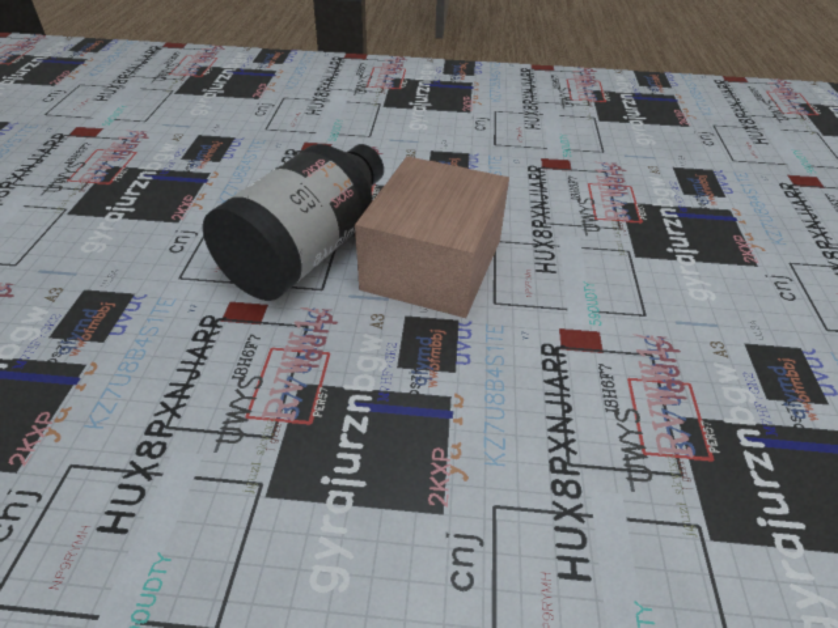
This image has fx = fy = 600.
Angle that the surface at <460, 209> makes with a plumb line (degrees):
90
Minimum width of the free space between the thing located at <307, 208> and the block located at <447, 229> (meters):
0.011
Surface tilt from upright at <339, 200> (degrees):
30
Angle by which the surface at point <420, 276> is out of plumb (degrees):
0
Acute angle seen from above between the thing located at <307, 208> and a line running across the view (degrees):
59
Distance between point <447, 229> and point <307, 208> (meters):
0.084
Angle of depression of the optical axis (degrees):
44
